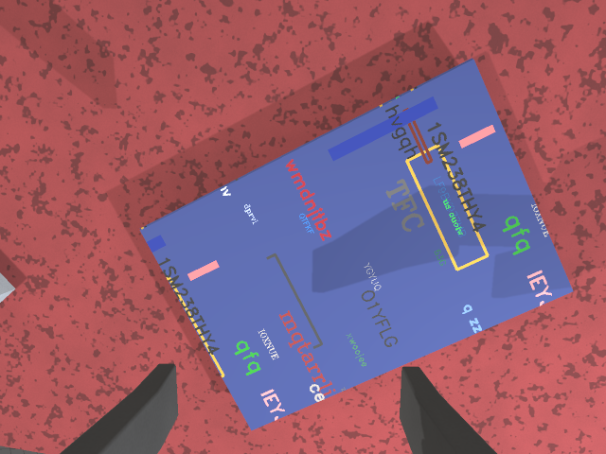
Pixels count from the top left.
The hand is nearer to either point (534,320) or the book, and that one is the book.
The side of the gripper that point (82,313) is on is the left.
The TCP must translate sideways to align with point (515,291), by 4.9 inches right.
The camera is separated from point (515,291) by 9.0 inches.
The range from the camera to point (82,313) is 10.4 inches.
